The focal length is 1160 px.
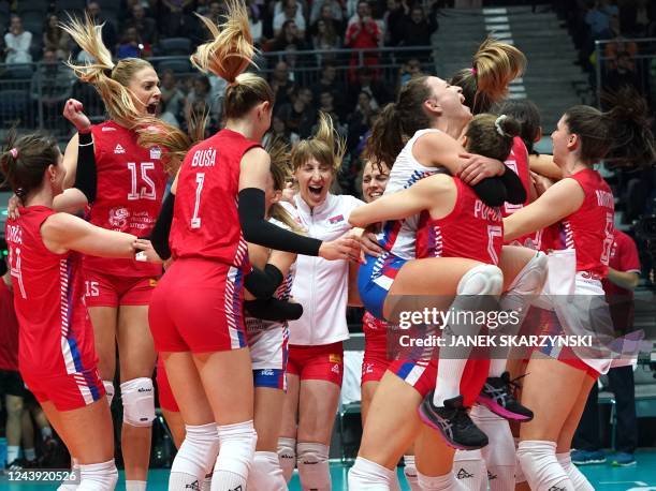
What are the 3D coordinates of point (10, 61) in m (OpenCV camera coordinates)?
(-4.11, -2.38, 14.98)

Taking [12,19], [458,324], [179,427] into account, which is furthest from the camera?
[12,19]

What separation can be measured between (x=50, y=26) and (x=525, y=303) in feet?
35.2

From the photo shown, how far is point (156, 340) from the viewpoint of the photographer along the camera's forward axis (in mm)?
5156

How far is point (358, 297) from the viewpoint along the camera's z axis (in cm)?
661

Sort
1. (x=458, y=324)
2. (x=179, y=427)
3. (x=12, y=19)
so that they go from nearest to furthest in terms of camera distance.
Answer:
(x=458, y=324), (x=179, y=427), (x=12, y=19)

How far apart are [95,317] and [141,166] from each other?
90cm

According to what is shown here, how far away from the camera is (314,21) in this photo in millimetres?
15437

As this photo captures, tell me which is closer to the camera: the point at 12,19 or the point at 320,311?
the point at 320,311

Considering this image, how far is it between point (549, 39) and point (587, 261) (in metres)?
10.8

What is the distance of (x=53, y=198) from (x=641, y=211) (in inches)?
313

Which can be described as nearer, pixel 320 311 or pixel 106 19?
pixel 320 311

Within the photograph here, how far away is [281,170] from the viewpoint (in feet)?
19.2

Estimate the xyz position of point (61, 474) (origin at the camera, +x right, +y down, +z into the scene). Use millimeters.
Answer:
(-2098, 1806, 9132)

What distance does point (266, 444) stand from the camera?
541 cm

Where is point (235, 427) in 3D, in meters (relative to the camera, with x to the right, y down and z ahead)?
(-0.40, 0.79, 5.01)

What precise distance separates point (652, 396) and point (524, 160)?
18.0 feet

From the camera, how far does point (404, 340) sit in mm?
5207

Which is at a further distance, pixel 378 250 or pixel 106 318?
pixel 106 318

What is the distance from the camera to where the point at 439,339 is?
5.03m

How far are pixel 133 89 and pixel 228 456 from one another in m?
2.55

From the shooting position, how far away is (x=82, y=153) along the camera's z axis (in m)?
6.48

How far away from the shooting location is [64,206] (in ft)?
20.7
